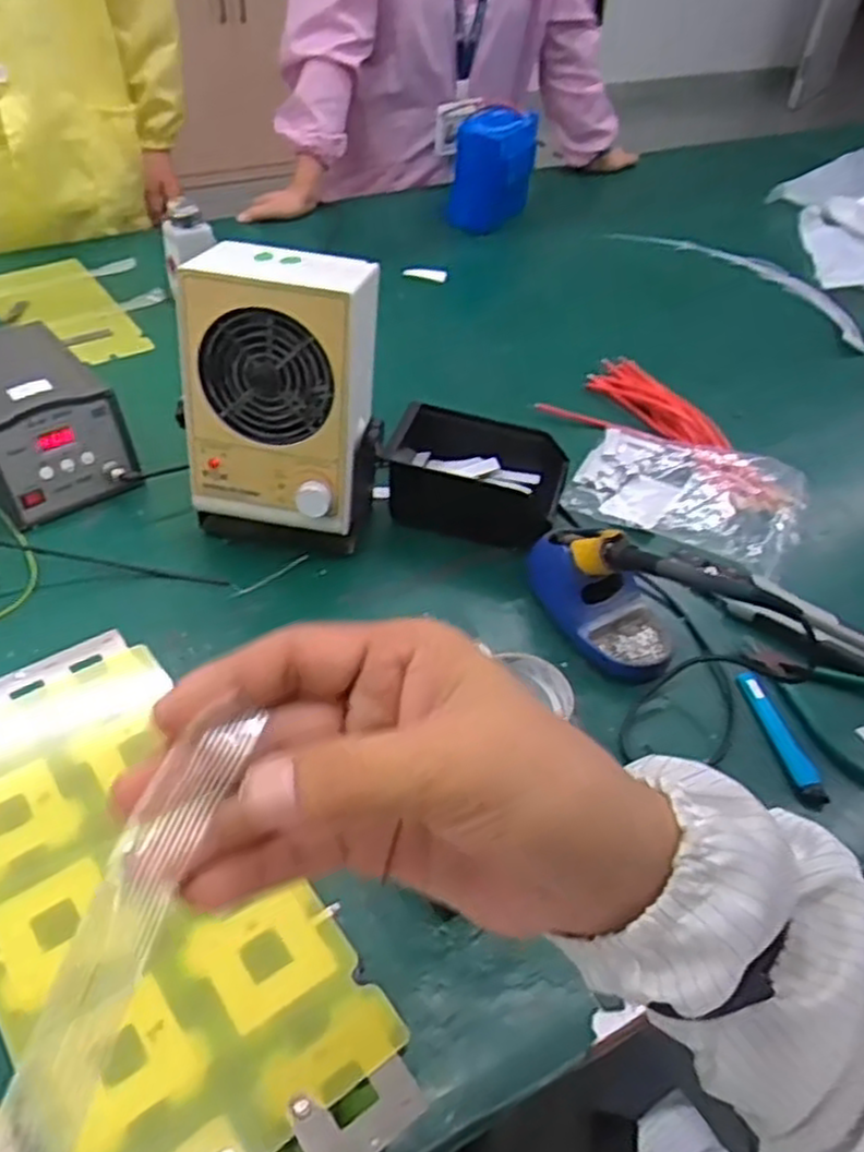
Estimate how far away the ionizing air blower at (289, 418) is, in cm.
71.6
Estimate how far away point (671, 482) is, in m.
0.913
